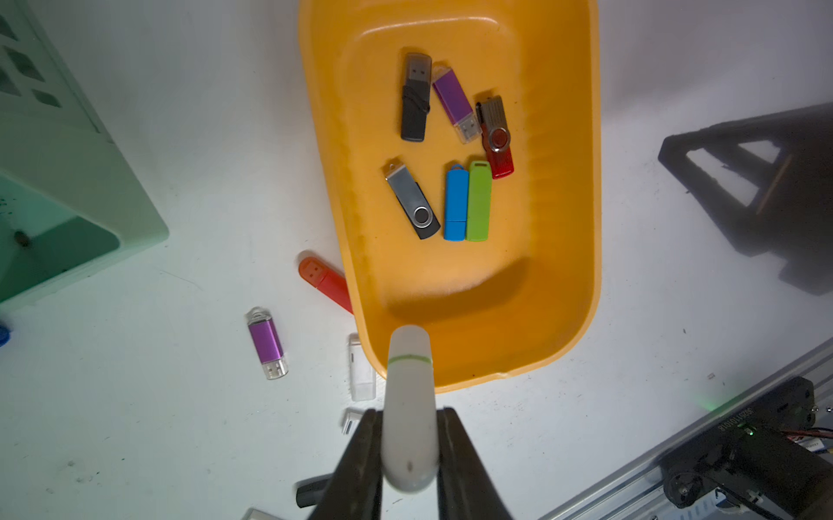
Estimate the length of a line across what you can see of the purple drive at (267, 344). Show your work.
Actual size ≈ 5.7 cm
Opposite edges: (255, 307), (279, 378)
Size in the image = √((279 - 255)² + (378 - 307)²) = 75 px
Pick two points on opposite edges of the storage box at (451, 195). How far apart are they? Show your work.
Actual size ≈ 16.9 cm
Opposite edges: (329, 197), (601, 194)
Size in the image = √((601 - 329)² + (197 - 194)²) = 272 px
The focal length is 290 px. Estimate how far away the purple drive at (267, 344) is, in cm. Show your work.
Depth = focal length × actual size / size in the image = 290 × 5.7 / 75 = 22.0 cm
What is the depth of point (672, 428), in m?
0.33
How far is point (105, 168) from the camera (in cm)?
17.3
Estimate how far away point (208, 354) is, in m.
0.23
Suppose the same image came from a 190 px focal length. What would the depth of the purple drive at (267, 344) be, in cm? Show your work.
Depth = focal length × actual size / size in the image = 190 × 5.7 / 75 = 14.4 cm
